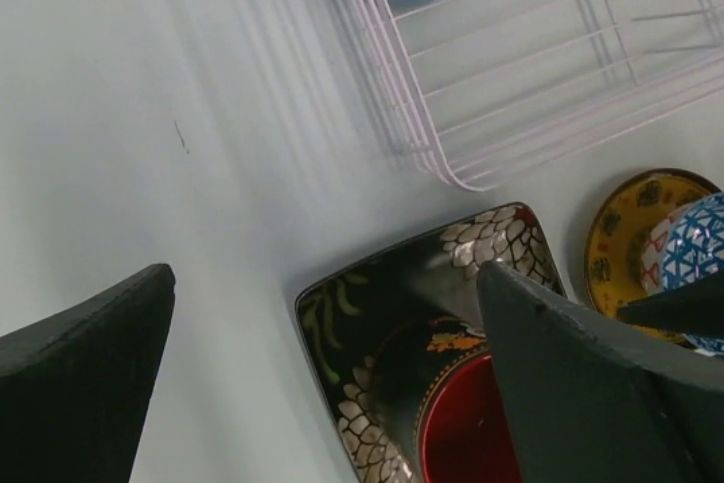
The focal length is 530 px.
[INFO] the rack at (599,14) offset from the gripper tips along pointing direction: 0.31 m.
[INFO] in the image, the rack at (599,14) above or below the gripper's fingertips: Above.
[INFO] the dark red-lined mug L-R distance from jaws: Right: 0.06 m.
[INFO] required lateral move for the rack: Right.
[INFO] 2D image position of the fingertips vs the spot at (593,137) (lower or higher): Lower.
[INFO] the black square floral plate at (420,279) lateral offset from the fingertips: Right: 0.07 m.
